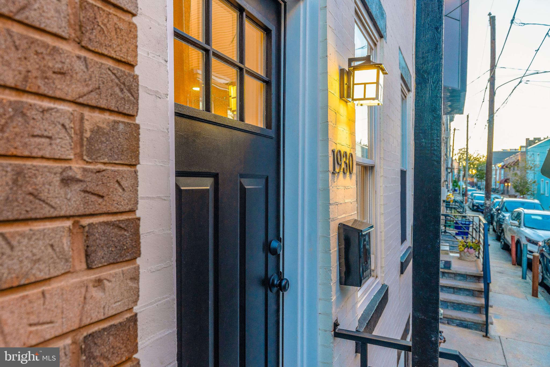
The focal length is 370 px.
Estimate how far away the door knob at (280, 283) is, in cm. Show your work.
Endpoints: (280, 271), (280, 291)
Actual size ≈ 7.8 cm
Size in the image = 291 − 271 = 20 px
Depth = focal length × actual size / size in the image = 370 × 7.8 / 20 = 144.3 cm
